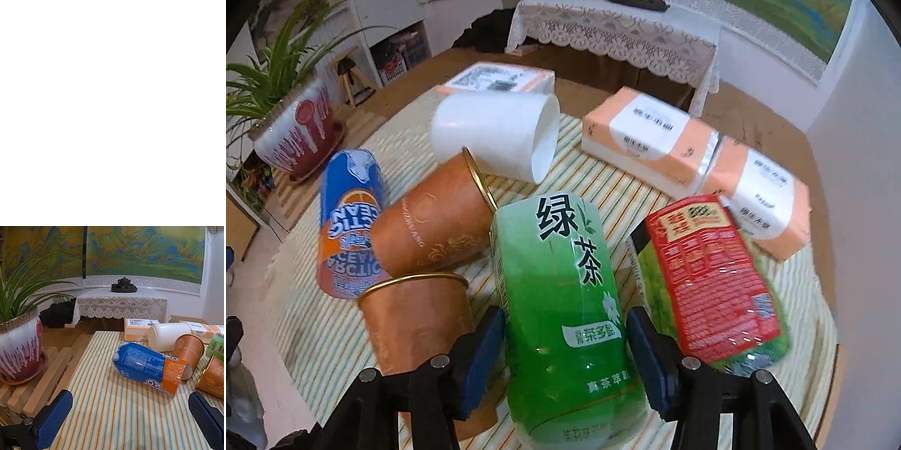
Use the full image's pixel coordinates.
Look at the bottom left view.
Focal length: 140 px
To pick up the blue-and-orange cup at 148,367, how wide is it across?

Looks like 5.6 cm.

